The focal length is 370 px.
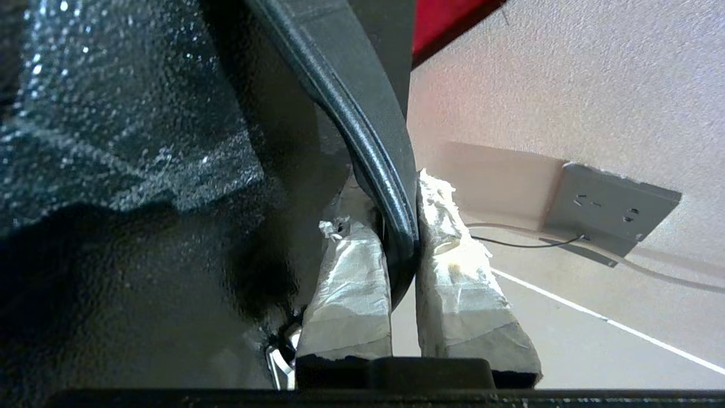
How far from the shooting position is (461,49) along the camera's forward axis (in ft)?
0.95

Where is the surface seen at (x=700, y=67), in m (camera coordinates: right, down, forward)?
(0.202, -0.083, 0.216)

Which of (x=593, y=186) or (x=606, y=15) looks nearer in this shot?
(x=606, y=15)

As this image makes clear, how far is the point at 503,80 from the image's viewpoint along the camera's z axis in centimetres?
29.6

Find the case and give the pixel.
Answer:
[362,124]

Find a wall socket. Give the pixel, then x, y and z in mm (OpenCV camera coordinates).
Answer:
[611, 207], at (246, 1, 359)

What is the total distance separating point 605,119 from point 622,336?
1.658ft

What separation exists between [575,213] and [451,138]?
0.16 metres

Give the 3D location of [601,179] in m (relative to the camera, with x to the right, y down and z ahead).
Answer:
(0.219, -0.024, 0.334)

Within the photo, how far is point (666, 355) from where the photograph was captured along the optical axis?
1.906 ft

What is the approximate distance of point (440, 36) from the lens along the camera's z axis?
28.9cm

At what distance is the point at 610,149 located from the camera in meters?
0.30

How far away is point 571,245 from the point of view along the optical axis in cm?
45.8

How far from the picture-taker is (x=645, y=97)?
249 millimetres

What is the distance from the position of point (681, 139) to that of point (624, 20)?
0.355 ft

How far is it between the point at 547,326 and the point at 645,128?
47.1 centimetres

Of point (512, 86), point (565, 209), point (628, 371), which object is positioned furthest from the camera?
point (628, 371)

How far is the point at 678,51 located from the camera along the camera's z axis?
8.45 inches

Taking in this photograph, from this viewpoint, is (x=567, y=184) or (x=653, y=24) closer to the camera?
(x=653, y=24)
